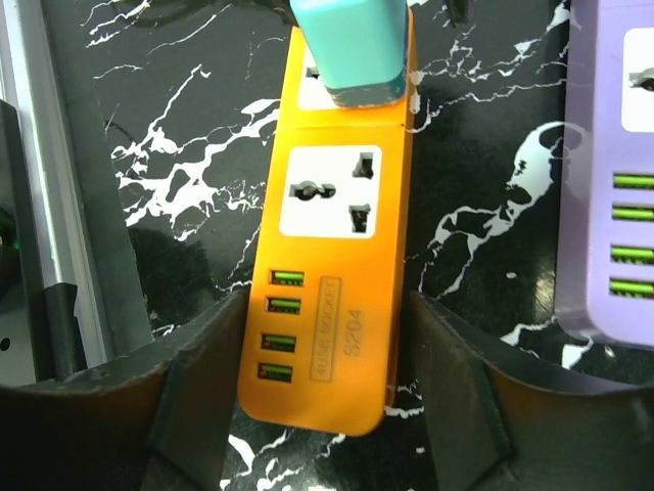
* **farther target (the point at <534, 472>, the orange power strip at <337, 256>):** orange power strip at <337, 256>
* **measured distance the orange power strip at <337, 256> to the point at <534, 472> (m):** 0.084
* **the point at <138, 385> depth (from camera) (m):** 0.069
